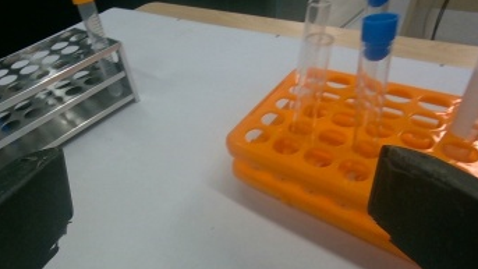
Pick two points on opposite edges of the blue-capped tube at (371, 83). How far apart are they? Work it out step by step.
Actual size ≈ 1.5 cm
Edges: (358, 83), (387, 85)
Size in the image = sqrt((387 - 358)^2 + (85 - 83)^2) = 29 px
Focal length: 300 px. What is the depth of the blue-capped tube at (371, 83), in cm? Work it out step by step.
Depth = focal length * actual size / size in the image = 300 * 1.5 / 29 = 15.5 cm
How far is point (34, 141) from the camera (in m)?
0.299
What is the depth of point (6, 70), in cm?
30.6
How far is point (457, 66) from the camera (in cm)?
35.6
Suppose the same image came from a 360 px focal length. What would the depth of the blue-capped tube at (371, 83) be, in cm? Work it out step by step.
Depth = focal length * actual size / size in the image = 360 * 1.5 / 29 = 18.6 cm
